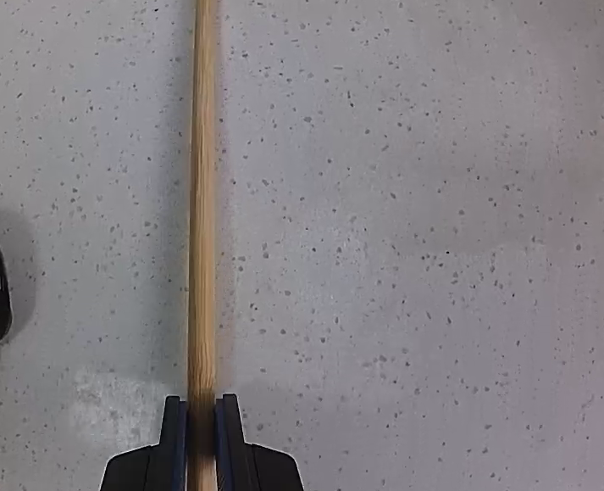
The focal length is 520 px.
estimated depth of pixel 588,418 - 13 cm
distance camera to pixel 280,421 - 13 cm
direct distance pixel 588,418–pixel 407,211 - 8 cm
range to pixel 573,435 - 13 cm
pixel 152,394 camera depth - 13 cm
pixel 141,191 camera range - 14 cm
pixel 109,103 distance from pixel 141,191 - 3 cm
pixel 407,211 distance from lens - 14 cm
